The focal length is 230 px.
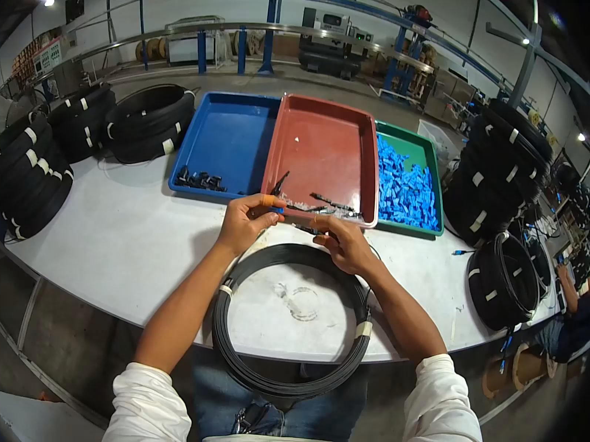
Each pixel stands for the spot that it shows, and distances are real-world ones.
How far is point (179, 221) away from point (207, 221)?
0.063 metres

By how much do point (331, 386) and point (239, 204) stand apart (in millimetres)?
318

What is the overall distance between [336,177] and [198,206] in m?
0.341

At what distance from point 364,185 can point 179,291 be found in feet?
1.535

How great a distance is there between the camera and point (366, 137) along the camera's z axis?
576 millimetres

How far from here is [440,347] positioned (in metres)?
0.291

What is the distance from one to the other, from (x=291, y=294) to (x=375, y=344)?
0.612 feet

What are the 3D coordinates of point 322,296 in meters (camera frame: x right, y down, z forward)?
(0.053, 0.139, 0.404)

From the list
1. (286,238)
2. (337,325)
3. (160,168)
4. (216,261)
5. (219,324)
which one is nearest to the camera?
(219,324)

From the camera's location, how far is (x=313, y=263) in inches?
16.90

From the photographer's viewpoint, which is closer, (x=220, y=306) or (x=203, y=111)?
(x=220, y=306)

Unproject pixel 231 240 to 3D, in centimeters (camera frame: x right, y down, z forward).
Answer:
(-9.6, 2.9, 33.4)

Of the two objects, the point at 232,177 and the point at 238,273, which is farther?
the point at 232,177

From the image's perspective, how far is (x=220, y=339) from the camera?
285 mm

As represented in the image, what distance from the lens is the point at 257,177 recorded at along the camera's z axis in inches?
20.97

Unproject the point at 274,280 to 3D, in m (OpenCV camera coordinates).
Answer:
(-0.037, 0.109, 0.408)

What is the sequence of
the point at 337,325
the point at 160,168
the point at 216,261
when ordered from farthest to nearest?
the point at 160,168
the point at 337,325
the point at 216,261

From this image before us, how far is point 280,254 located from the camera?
0.403 metres

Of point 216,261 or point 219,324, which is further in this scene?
point 216,261

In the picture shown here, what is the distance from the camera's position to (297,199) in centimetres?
52.7

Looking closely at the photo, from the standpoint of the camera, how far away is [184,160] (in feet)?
1.649

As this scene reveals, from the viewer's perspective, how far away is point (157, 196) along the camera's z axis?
47.3cm

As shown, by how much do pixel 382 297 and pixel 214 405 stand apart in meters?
0.413
